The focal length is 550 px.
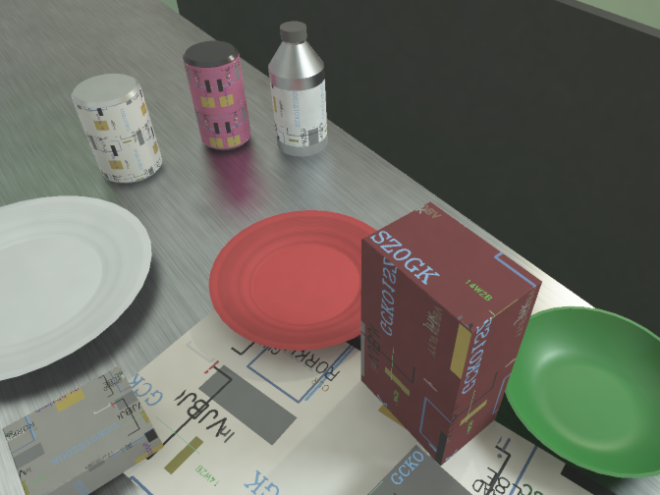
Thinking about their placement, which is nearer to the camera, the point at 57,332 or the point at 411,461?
the point at 411,461

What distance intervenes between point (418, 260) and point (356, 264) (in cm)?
22.8

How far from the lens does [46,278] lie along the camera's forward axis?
0.57m

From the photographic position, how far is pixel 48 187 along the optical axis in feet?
2.26

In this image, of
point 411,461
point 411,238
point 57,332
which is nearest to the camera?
point 411,238

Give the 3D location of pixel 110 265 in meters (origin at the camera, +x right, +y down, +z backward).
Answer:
(-0.223, 0.019, -0.580)

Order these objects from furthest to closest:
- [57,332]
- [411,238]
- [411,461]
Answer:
1. [57,332]
2. [411,461]
3. [411,238]

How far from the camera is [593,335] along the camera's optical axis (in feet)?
1.57

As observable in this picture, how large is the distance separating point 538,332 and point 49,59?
88.3cm

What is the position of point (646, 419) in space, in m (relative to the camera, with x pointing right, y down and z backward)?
(0.254, 0.138, -0.431)

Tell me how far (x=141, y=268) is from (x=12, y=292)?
0.13m

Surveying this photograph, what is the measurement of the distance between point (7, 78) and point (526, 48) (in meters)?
0.78

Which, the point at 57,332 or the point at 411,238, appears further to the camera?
the point at 57,332

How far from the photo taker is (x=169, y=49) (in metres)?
0.96

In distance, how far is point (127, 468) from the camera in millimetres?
427

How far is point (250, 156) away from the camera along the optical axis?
724mm

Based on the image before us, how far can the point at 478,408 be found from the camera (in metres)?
0.39

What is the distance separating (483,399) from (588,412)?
115mm

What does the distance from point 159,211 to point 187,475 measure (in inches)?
12.73

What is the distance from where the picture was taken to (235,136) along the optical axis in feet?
2.37

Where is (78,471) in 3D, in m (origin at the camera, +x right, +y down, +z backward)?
(-0.176, 0.157, -0.398)

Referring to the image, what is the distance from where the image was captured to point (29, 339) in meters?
0.52
